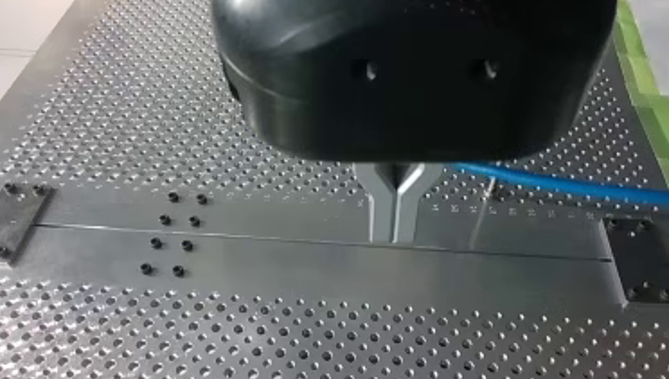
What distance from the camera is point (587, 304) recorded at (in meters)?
0.494

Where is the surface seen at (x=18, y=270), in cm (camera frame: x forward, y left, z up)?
(52.5, 29.8, -7.7)

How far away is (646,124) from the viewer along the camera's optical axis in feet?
2.157

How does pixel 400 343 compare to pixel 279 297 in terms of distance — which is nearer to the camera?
pixel 400 343

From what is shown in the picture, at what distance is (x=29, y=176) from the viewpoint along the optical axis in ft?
1.985

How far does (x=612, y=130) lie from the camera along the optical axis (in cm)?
65.1

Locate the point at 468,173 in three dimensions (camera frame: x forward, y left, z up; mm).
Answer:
(606, -150, 18)

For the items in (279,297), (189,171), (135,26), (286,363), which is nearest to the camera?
(286,363)

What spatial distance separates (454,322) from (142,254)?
0.303 m

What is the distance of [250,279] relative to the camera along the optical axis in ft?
1.692

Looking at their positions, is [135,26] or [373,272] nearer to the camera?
[373,272]

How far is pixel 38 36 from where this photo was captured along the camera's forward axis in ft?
2.573

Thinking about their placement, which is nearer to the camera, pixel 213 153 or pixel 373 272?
pixel 373 272

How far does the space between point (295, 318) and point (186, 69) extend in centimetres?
40.3

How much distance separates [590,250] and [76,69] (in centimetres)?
66.0

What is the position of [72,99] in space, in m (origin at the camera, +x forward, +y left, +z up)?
(0.693, 0.323, 0.111)

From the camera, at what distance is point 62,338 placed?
18.79 inches

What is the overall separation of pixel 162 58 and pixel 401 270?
452mm

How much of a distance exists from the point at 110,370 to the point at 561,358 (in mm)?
380

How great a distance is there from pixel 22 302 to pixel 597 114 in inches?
25.98

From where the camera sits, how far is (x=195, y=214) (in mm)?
569

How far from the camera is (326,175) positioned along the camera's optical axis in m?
0.606

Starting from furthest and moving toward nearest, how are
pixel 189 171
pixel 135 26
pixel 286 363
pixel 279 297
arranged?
1. pixel 135 26
2. pixel 189 171
3. pixel 279 297
4. pixel 286 363
